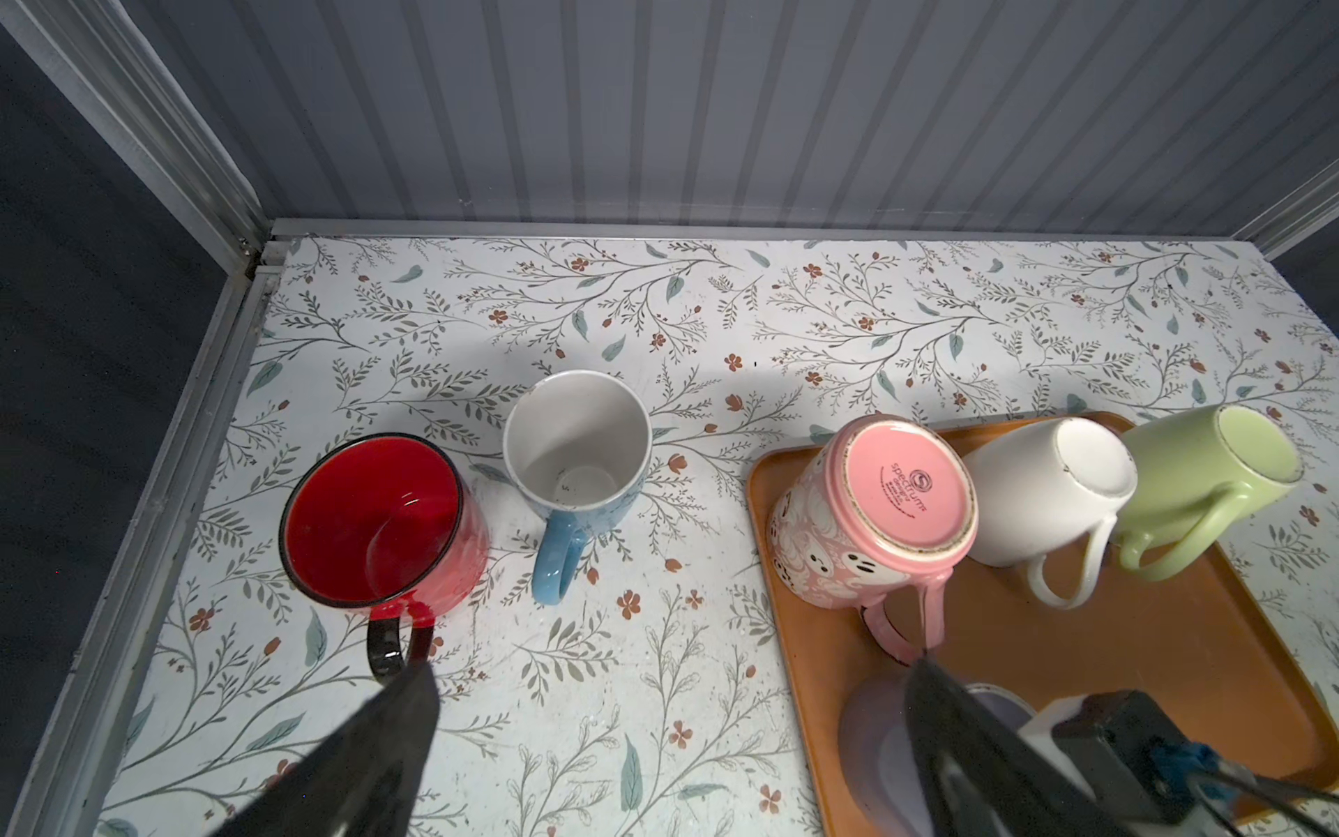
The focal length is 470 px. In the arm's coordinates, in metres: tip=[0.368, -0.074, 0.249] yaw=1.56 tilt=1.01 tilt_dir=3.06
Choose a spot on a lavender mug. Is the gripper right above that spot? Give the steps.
Lavender mug: at (877, 739)
Going straight down, the gripper lands at: (631, 707)
Offset right in the image ≈ 0.138 m
Offset up in the image ≈ -0.017 m
Image right, in the arm's axes = (cos(yaw), sin(yaw)) = (cos(1.56), sin(1.56)) = (0.011, 1.000)
Image up, in the arm's axes = (-sin(yaw), cos(yaw)) = (-1.000, 0.011)
Move = offset right * image right + offset up * image up = 0.138 * (0.011, 1.000) + (-0.017) * (-1.000, 0.011) = (0.019, 0.138) m
Goal = tip + move = (0.368, -0.074) + (0.019, 0.138) = (0.387, 0.064) m
Length of the move = sqrt(0.019^2 + 0.138^2) = 0.139 m
Lined up (within 0.02 m)? 0.139 >= 0.02, so no
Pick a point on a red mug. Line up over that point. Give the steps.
Red mug: at (376, 521)
Going straight down, the gripper lands at: (631, 707)
Offset right in the image ≈ -0.173 m
Offset up in the image ≈ 0.101 m
Image right, in the arm's axes = (cos(yaw), sin(yaw)) = (cos(1.56), sin(1.56)) = (0.011, 1.000)
Image up, in the arm's axes = (-sin(yaw), cos(yaw)) = (-1.000, 0.011)
Move = offset right * image right + offset up * image up = -0.173 * (0.011, 1.000) + 0.101 * (-1.000, 0.011) = (-0.103, -0.172) m
Goal = tip + move = (0.368, -0.074) + (-0.103, -0.172) = (0.265, -0.246) m
Length of the move = sqrt((-0.103)^2 + (-0.172)^2) = 0.200 m
Already lined up (within 0.02 m)? 0.200 >= 0.02, so no
